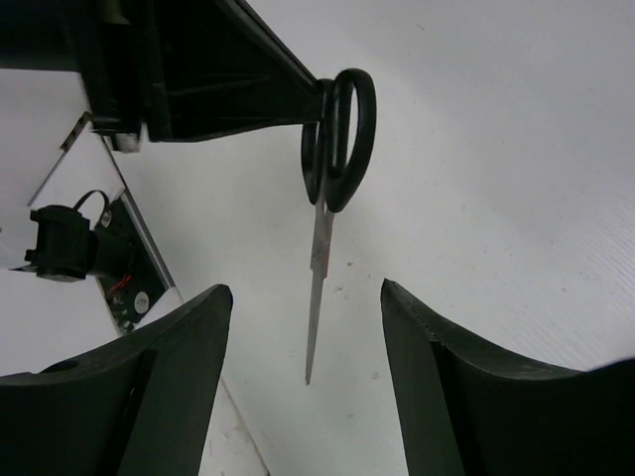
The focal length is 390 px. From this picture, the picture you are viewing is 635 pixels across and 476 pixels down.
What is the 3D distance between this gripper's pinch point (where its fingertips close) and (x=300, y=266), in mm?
276

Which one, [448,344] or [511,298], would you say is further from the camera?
[511,298]

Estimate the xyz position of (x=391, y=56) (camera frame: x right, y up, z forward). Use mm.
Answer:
(76, 194, 410)

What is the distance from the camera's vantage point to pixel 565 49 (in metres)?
0.325

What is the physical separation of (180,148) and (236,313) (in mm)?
265

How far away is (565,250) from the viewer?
30.2cm

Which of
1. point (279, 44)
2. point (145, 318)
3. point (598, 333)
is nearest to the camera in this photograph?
point (279, 44)

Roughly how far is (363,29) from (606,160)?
28.0 centimetres

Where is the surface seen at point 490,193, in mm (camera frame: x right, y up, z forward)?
(148, 40, 337)

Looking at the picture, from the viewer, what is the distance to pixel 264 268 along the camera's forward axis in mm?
449

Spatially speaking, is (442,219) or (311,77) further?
(442,219)

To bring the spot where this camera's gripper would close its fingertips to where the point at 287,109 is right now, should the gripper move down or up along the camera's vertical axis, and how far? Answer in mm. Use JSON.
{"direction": "up", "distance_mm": 84}

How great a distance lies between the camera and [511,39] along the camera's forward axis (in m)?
0.349

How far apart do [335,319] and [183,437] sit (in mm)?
302

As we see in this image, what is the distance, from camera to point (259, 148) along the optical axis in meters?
0.484

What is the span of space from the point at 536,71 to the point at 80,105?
2.342ft

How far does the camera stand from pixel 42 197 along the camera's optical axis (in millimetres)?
748

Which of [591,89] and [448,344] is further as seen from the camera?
[591,89]

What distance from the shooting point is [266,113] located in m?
0.191

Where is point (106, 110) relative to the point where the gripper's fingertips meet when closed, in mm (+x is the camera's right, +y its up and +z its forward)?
(-77, 69, 0)

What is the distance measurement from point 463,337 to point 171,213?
52.2 centimetres

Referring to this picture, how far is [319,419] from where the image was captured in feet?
1.258

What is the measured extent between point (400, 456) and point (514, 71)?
13.89 inches

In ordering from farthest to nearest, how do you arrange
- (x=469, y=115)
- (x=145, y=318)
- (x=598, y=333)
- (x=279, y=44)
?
(x=145, y=318)
(x=469, y=115)
(x=598, y=333)
(x=279, y=44)

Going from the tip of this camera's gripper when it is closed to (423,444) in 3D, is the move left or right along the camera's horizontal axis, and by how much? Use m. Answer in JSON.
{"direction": "right", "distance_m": 0.030}

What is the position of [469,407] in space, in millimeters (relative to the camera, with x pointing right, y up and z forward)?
(24, -27, 62)

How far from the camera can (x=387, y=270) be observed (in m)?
0.374
